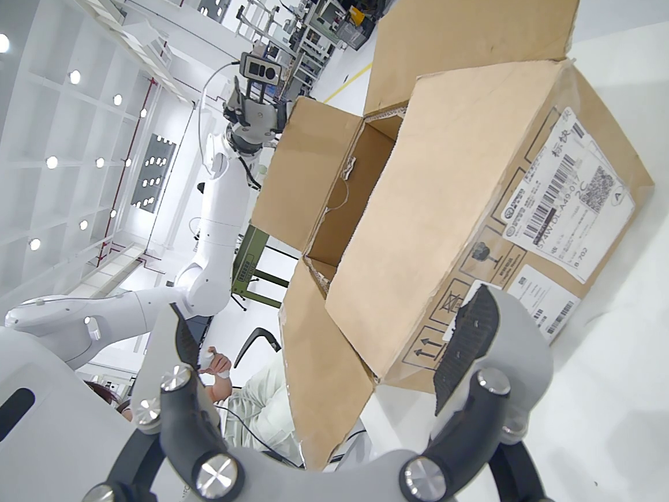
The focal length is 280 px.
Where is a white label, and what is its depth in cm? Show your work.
Pixel: (568, 209)
Endpoints: (540, 255), (602, 154)
Size in pixels = sqrt((602 - 540)^2 + (255 - 154)^2) = 119 px
Actual size ≈ 7.8 cm
Depth = focal length * actual size / size in pixels = 280 * 7.8 / 119 = 18.4 cm
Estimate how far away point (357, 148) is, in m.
0.41
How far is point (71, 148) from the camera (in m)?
4.54
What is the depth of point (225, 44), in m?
5.13
